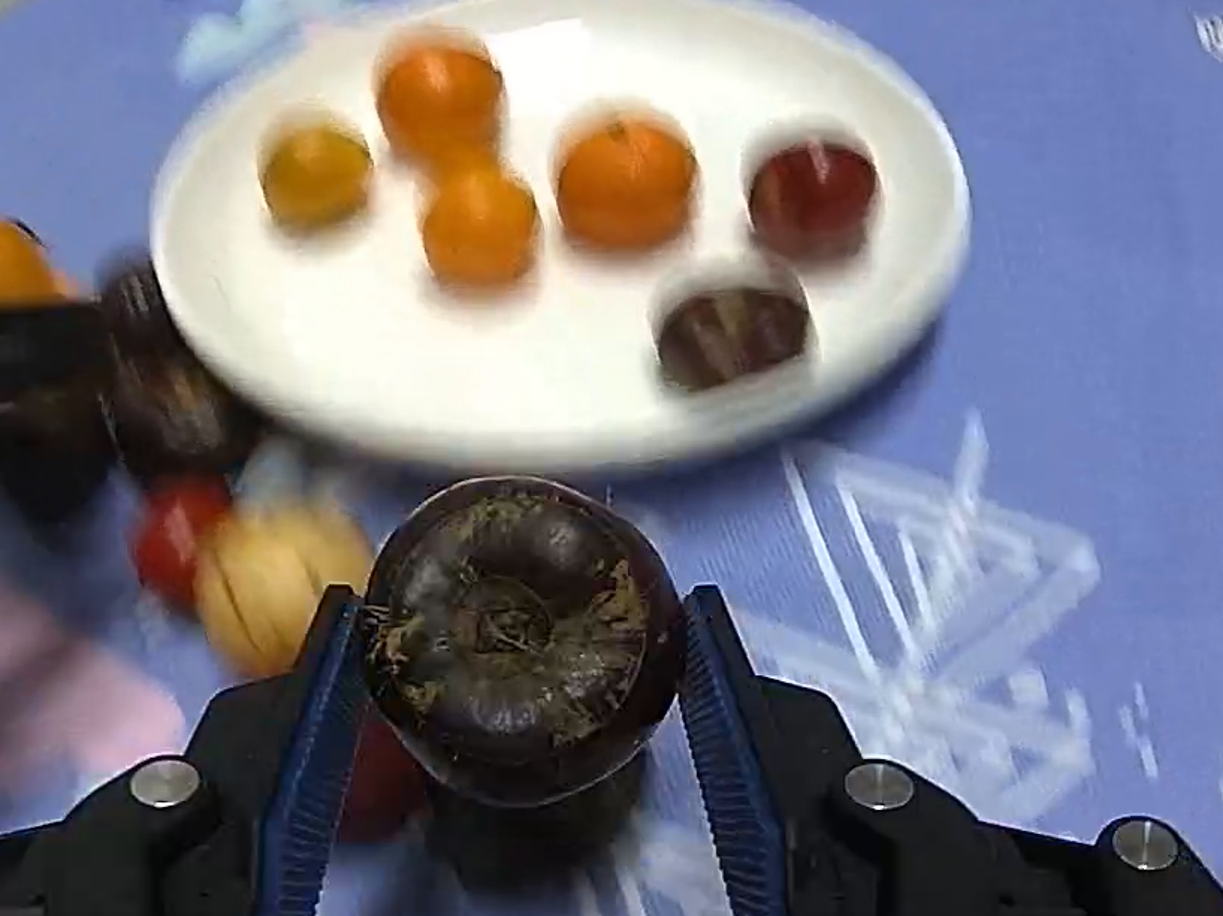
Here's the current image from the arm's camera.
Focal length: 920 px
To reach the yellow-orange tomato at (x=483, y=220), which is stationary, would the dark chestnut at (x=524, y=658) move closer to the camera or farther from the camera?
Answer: farther
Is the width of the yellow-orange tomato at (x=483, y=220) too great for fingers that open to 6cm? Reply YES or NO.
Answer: NO
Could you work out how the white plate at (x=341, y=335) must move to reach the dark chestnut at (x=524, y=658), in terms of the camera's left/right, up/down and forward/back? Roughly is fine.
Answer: right by 5cm, then down by 5cm, then back by 16cm
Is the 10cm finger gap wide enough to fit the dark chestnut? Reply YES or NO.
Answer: YES
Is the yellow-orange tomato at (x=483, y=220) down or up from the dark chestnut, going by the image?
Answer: up
